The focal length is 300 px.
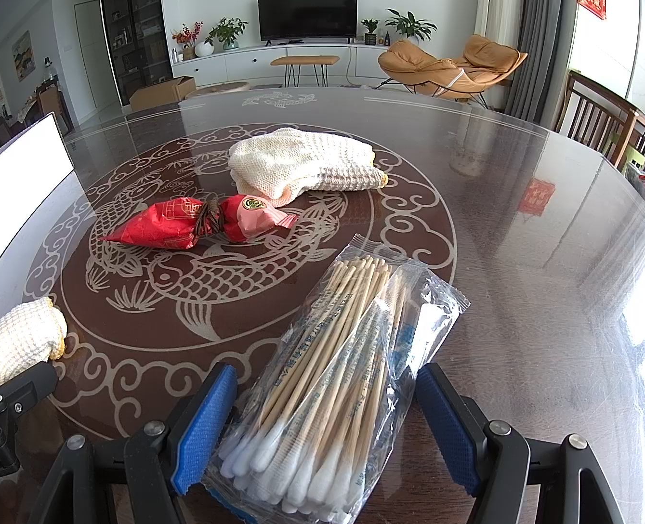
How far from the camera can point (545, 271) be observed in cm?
16.0

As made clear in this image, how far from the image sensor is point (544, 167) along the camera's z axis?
0.906 ft

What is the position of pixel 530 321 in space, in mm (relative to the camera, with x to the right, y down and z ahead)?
(117, 31, 135)

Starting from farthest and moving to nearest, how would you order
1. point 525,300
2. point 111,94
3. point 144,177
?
1. point 111,94
2. point 144,177
3. point 525,300

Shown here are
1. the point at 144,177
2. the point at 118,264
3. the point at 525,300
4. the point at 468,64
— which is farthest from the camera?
the point at 468,64

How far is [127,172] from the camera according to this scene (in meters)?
0.265

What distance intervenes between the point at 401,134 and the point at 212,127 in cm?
22.5

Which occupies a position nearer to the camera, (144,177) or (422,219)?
(422,219)

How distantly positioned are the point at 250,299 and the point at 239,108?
34.6 cm

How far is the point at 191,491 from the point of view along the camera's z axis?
8.3cm

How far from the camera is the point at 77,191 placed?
255mm

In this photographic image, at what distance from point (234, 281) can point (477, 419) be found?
0.434ft

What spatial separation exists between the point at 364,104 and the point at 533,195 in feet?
0.827

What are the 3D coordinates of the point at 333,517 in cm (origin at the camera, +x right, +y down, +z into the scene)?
(0.3, 7.4, 6.2)

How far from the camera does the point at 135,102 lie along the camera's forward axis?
2177 mm

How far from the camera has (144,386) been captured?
0.113 m

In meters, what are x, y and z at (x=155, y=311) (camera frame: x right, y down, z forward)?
(-0.091, 0.025, 0.142)

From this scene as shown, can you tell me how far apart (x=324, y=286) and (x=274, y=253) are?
0.175 feet

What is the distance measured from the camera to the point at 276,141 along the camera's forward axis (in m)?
0.193

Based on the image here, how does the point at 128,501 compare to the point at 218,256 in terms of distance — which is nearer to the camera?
the point at 128,501

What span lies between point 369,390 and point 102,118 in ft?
13.940

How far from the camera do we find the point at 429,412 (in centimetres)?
9.0

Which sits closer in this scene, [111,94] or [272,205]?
[272,205]
